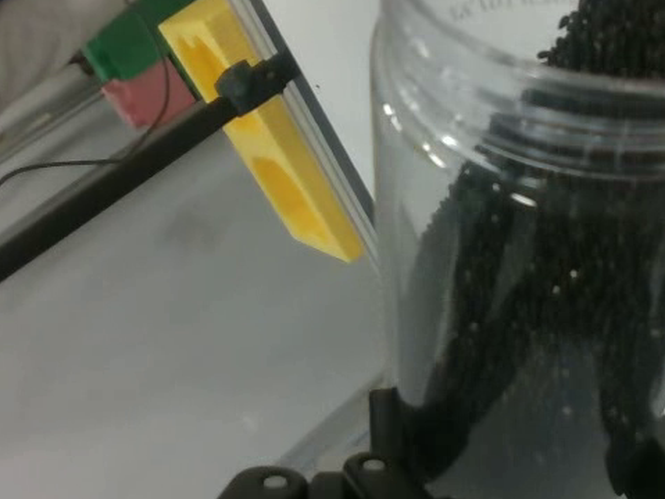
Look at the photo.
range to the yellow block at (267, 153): 91.9 centimeters
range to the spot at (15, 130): 300.4 centimeters
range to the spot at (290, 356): 120.8 centimeters
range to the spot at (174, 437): 117.4 centimeters
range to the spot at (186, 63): 91.7 centimeters
